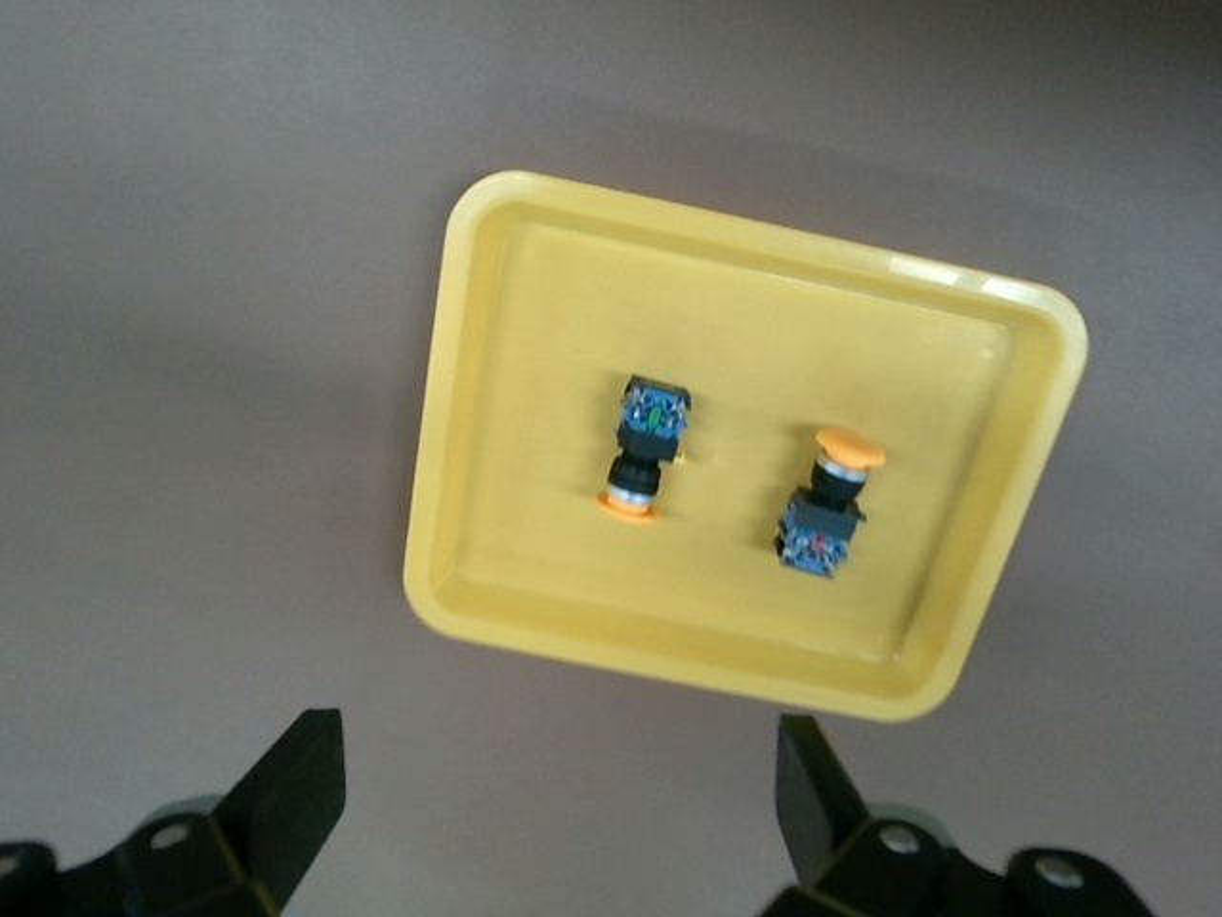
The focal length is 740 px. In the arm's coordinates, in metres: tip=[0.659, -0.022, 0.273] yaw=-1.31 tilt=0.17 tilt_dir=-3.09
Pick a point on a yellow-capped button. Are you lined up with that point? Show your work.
Yellow-capped button: pixel (846, 447)
Where the gripper would land: (609, 431)
Gap right in the picture ≈ 0.129 m
Gap up in the picture ≈ -0.002 m
Picture right, in the arm's axes = (cos(yaw), sin(yaw)) = (cos(-1.31), sin(-1.31)) = (0.258, -0.966)
Picture up, in the arm's axes = (-sin(yaw), cos(yaw)) = (0.966, 0.258)
Move = gap right · picture right + gap up · picture up = 0.129 · (0.258, -0.966) + (-0.002) · (0.966, 0.258) = (0.031, -0.125) m
Goal = tip + move = (0.659, -0.022) + (0.031, -0.125) = (0.690, -0.147) m
Distance to move = √(0.031² + (-0.125)²) = 0.129 m
Lined up (within 0.02 m)? 0.129 ≥ 0.02, so no
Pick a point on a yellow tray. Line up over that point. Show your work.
Yellow tray: pixel (579, 287)
Where the gripper would land: (609, 431)
Gap right in the picture ≈ -0.016 m
Gap up in the picture ≈ 0.081 m
Picture right, in the arm's axes = (cos(yaw), sin(yaw)) = (cos(-1.31), sin(-1.31)) = (0.258, -0.966)
Picture up, in the arm's axes = (-sin(yaw), cos(yaw)) = (0.966, 0.258)
Move = gap right · picture right + gap up · picture up = -0.016 · (0.258, -0.966) + 0.081 · (0.966, 0.258) = (0.074, 0.036) m
Goal = tip + move = (0.659, -0.022) + (0.074, 0.036) = (0.733, 0.014) m
Distance to move = √(0.074² + 0.036²) = 0.082 m
Already lined up (within 0.02 m)? 0.082 ≥ 0.02, so no
